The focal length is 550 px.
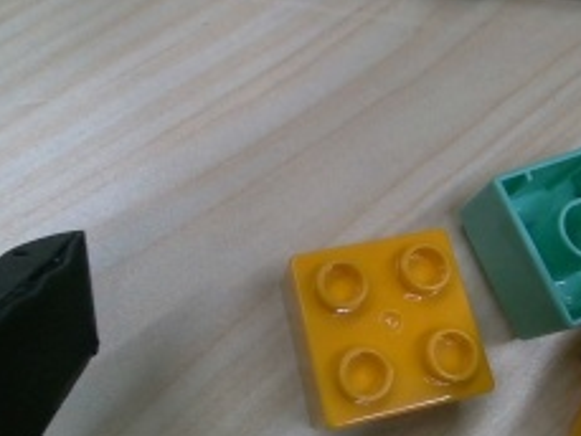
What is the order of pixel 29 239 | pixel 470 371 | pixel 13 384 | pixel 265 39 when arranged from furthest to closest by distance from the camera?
pixel 265 39
pixel 29 239
pixel 470 371
pixel 13 384

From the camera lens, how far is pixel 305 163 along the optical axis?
131 mm

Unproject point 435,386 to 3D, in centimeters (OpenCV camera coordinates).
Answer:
(2.5, 3.0, 9.6)

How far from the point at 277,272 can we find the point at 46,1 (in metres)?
0.09

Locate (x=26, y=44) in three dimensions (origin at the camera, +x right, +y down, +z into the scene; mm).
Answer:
(-65, -43, 135)

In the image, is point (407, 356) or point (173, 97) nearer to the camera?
point (407, 356)

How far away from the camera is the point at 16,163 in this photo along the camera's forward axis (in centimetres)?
12.4

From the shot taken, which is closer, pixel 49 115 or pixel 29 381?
pixel 29 381

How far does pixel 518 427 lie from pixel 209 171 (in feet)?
0.29

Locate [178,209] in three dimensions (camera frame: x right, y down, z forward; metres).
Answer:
(-0.025, -0.002, 0.124)

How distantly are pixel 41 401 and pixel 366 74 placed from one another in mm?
106

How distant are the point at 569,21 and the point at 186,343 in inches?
5.32

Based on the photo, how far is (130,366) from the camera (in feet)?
0.37

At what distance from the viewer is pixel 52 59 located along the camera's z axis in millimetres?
134

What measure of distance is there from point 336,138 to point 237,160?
25 millimetres

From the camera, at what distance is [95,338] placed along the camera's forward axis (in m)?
0.09

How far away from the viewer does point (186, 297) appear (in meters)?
0.12

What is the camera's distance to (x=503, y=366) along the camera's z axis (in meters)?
0.12

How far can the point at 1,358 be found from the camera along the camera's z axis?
2.57 inches

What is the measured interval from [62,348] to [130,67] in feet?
0.26

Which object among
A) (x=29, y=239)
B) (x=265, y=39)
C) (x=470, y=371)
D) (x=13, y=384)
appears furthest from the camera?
(x=265, y=39)

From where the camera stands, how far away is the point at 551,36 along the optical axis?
0.15 m

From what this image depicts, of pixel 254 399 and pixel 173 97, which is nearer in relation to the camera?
pixel 254 399
